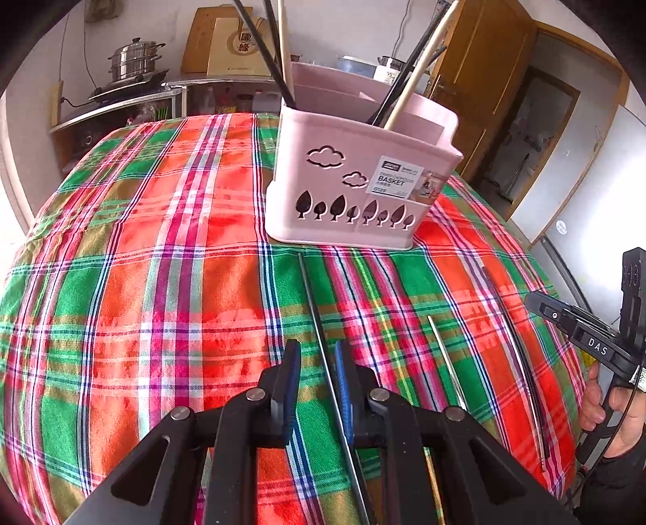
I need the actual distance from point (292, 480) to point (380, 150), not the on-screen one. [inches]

About 8 inches.

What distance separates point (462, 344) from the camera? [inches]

Somewhere near 7 inches.

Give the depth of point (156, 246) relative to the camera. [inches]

I'd say 7 inches.

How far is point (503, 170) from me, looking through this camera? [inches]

102 inches, roughly.

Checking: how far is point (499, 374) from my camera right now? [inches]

Maybe 7 inches.

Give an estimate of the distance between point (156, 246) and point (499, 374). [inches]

About 12 inches apart.

